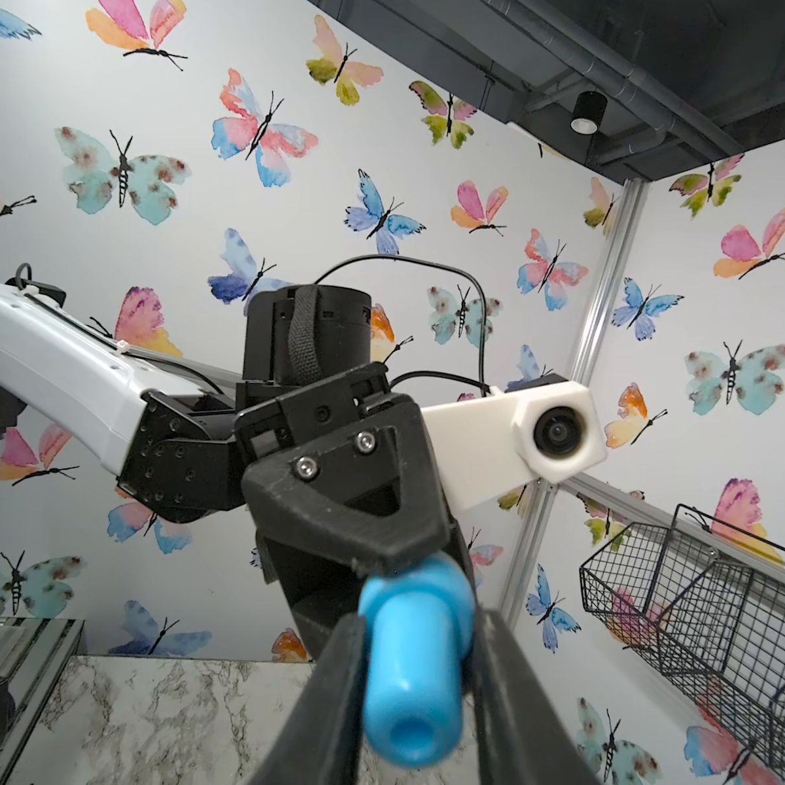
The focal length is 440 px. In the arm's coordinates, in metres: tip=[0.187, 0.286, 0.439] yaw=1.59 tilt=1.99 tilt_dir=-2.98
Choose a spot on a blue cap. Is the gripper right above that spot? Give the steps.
Blue cap: pixel (416, 609)
Where the gripper would land: (411, 640)
Offset right in the picture ≈ -0.003 m
Offset up in the picture ≈ -0.015 m, after correcting for the viewing angle (in raw pixels, the point is above the landing spot)
Picture right, in the arm's axes = (cos(yaw), sin(yaw)) = (cos(1.59), sin(1.59)) = (-0.019, 1.000)
Picture up, in the arm's axes = (-sin(yaw), cos(yaw)) = (-1.000, -0.019)
Move = offset right · picture right + offset up · picture up = -0.003 · (-0.019, 1.000) + (-0.015) · (-1.000, -0.019) = (0.015, -0.003) m
New position = tip + move = (0.187, 0.286) + (0.015, -0.003) = (0.202, 0.283) m
Distance to move = √(0.015² + (-0.003)²) = 0.015 m
Lined up (within 0.02 m)? 0.015 < 0.02, so yes
